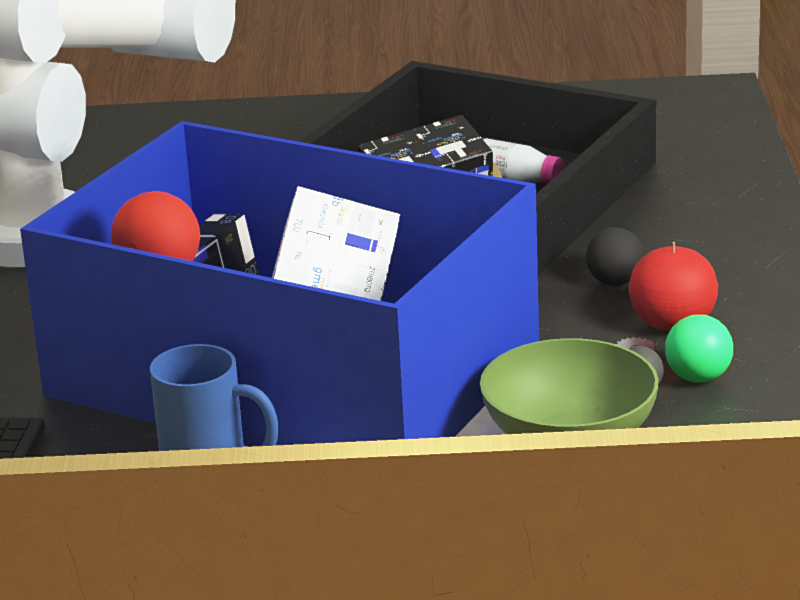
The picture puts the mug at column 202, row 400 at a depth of 1.87 metres.
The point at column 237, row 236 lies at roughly 2.15 metres from the camera.
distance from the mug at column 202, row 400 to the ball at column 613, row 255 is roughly 0.50 metres
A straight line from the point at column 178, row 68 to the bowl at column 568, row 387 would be 2.56 metres long.
